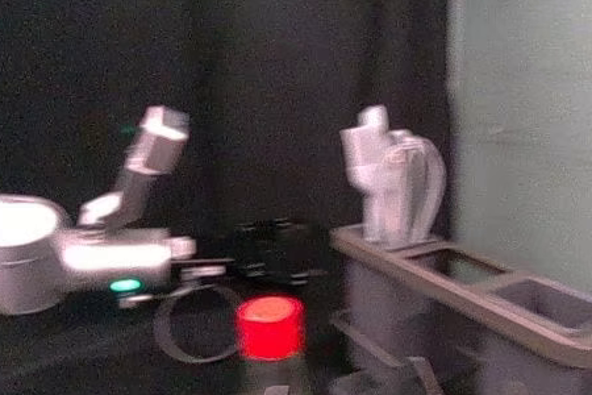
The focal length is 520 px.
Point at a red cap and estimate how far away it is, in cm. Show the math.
Pixel: (269, 319)
Opposite edges: (237, 327), (301, 327)
Size in pixels = 301 − 237 = 64 px
Physical size ≈ 3.3 cm
Depth = focal length × physical size ÷ size in pixels = 520 × 3.3 ÷ 64 = 26.8 cm
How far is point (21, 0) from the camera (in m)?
0.730
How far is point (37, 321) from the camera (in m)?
0.600
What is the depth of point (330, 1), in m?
0.933
